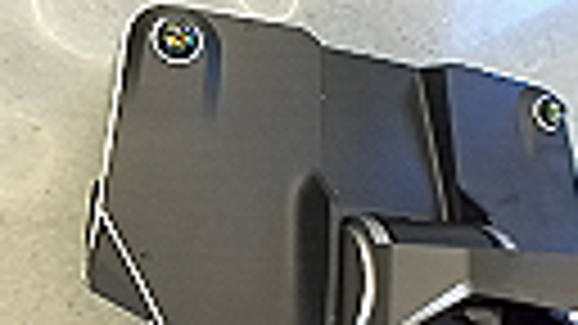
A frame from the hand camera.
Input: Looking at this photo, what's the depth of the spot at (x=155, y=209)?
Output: Roughly 40.7 cm from the viewpoint.
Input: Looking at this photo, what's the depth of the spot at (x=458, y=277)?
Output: Roughly 29.7 cm from the viewpoint.
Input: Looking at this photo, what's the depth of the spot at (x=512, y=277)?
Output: Roughly 26.2 cm from the viewpoint.
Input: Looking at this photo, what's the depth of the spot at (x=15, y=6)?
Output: Roughly 70.5 cm from the viewpoint.
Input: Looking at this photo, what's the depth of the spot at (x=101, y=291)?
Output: Roughly 44.7 cm from the viewpoint.
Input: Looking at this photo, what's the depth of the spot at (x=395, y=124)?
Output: Roughly 57.4 cm from the viewpoint.
